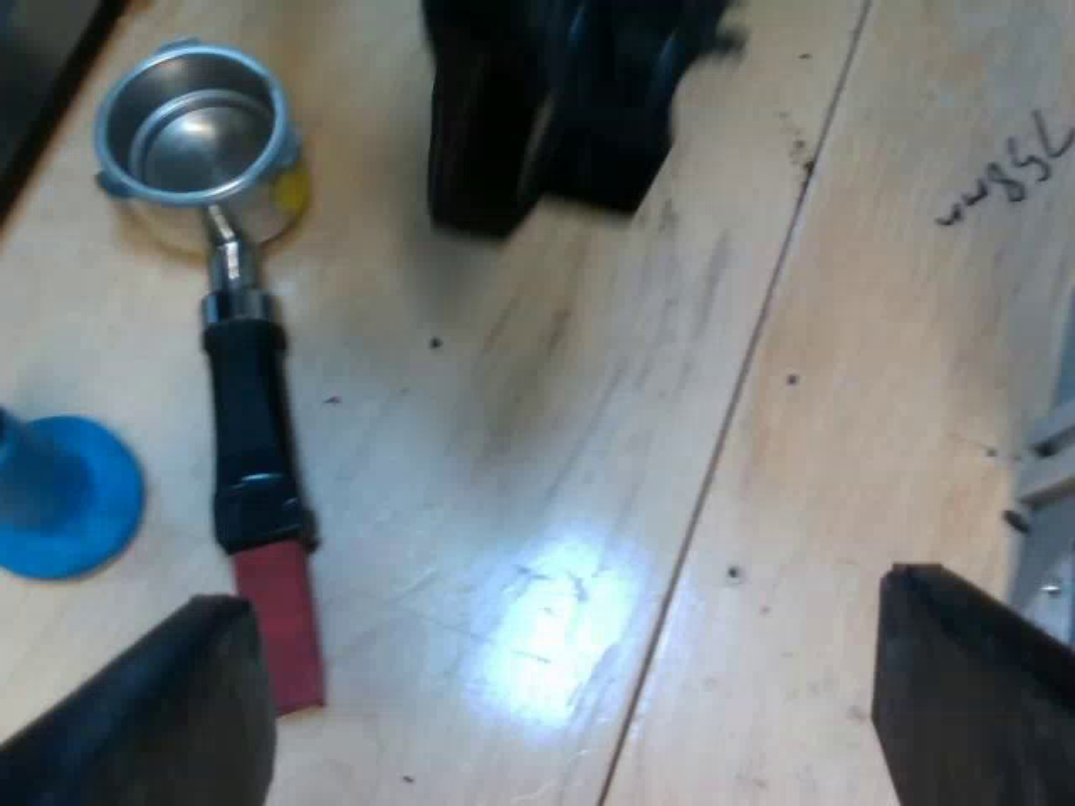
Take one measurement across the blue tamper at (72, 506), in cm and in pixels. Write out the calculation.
Real size ≈ 4.9 cm
Endpoints: (72, 417), (72, 578)
Size in the image = 578 - 417 = 161 px
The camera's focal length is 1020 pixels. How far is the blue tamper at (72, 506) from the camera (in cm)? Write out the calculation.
Distance = focal length · real size / size in the image = 1020 · 4.9 / 161 = 31.0 cm
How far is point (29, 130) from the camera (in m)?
0.332
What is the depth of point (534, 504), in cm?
32.7
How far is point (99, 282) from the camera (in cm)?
33.9
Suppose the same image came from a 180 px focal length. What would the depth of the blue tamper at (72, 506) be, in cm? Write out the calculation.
Distance = focal length · real size / size in the image = 180 · 4.9 / 161 = 5.5 cm
